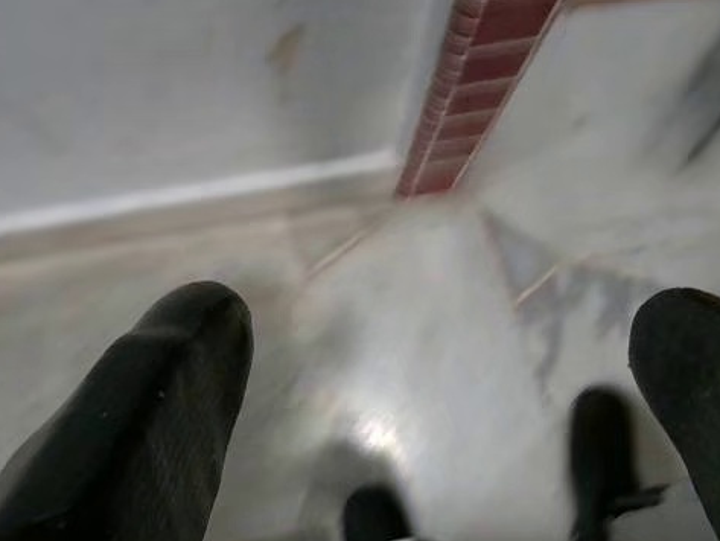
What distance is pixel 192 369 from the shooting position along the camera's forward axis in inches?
3.02

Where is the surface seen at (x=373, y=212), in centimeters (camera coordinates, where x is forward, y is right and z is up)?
(69.1, 1.7, 6.5)

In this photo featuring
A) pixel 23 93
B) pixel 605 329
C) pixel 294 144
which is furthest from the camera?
pixel 605 329

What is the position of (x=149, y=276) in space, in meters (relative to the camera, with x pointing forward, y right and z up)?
(0.671, -0.221, -0.006)

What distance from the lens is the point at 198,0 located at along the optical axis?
0.320 m

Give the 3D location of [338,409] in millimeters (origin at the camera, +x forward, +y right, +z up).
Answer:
(652, -21, -145)

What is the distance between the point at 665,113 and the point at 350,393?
1.750 feet

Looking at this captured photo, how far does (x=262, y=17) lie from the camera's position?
34.4 centimetres

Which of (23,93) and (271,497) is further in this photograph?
(271,497)

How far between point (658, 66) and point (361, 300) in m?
0.508

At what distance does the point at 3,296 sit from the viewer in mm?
665

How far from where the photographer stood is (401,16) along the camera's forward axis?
0.362 meters

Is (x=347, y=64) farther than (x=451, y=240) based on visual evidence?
No

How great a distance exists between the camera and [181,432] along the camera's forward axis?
0.074 m

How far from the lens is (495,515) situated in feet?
2.077

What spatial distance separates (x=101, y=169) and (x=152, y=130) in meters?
0.082

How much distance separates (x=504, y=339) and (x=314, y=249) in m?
0.230

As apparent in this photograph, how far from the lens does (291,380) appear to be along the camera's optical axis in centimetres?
65.7

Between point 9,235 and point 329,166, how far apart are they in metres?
0.302

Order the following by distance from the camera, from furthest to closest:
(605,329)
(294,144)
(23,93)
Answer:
1. (605,329)
2. (294,144)
3. (23,93)

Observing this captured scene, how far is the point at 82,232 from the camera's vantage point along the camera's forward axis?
0.618 metres

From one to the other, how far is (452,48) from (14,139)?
30.3 cm

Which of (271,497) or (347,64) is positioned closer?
(347,64)
